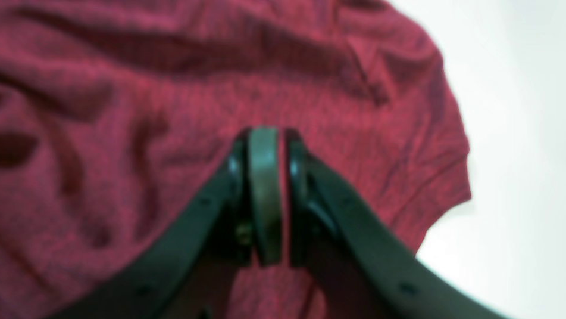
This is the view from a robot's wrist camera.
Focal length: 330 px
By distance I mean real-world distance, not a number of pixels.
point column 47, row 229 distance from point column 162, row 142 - 5.4 centimetres
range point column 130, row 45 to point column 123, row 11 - 1.4 centimetres
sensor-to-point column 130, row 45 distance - 13.5 centimetres
